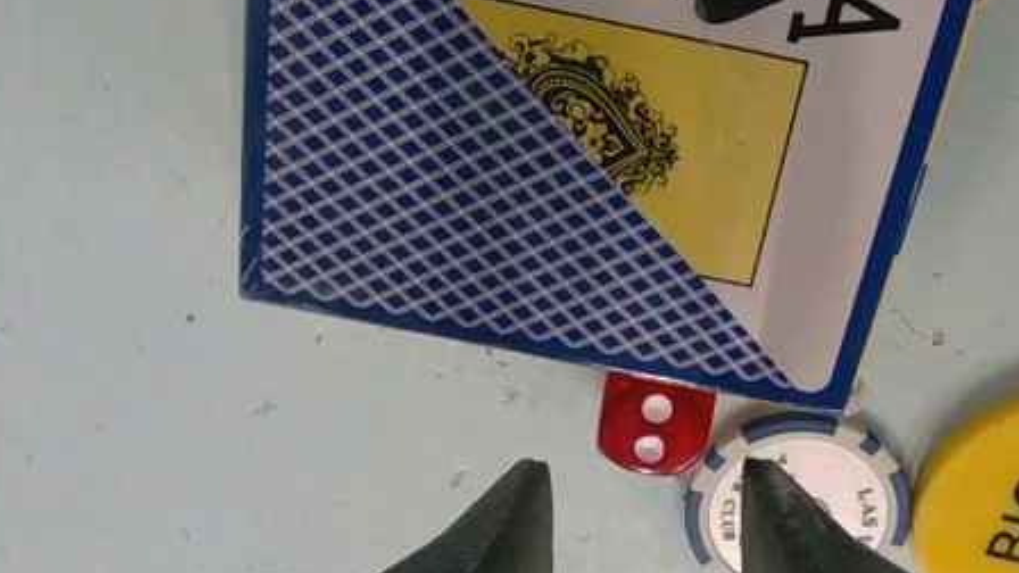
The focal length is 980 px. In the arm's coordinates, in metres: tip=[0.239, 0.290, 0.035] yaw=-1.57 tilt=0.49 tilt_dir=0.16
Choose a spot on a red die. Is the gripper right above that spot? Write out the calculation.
Red die: at (656, 424)
Where the gripper would land: (649, 461)
Gap right in the picture: about 0.002 m
Gap up in the picture: about 0.006 m
Picture right, in the arm's axes = (cos(yaw), sin(yaw)) = (cos(-1.57), sin(-1.57)) = (0.001, -1.000)
Picture up, in the arm's axes = (-sin(yaw), cos(yaw)) = (1.000, 0.001)
Move = gap right * picture right + gap up * picture up = 0.002 * (0.001, -1.000) + 0.006 * (1.000, 0.001) = (0.006, -0.002) m
Goal = tip + move = (0.239, 0.290) + (0.006, -0.002) = (0.245, 0.288) m
Distance to move = sqrt(0.006^2 + (-0.002)^2) = 0.006 m
Lined up (within 0.02 m)? 0.006 < 0.02, so yes
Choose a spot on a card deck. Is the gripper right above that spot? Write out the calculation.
Card deck: at (587, 137)
Where the gripper would land: (649, 461)
Gap right in the picture: about -0.007 m
Gap up in the picture: about 0.051 m
Picture right, in the arm's axes = (cos(yaw), sin(yaw)) = (cos(-1.57), sin(-1.57)) = (0.001, -1.000)
Picture up, in the arm's axes = (-sin(yaw), cos(yaw)) = (1.000, 0.001)
Move = gap right * picture right + gap up * picture up = -0.007 * (0.001, -1.000) + 0.051 * (1.000, 0.001) = (0.051, 0.007) m
Goal = tip + move = (0.239, 0.290) + (0.051, 0.007) = (0.290, 0.297) m
Distance to move = sqrt(0.051^2 + 0.007^2) = 0.051 m
Lined up (within 0.02 m)? 0.051 >= 0.02, so no
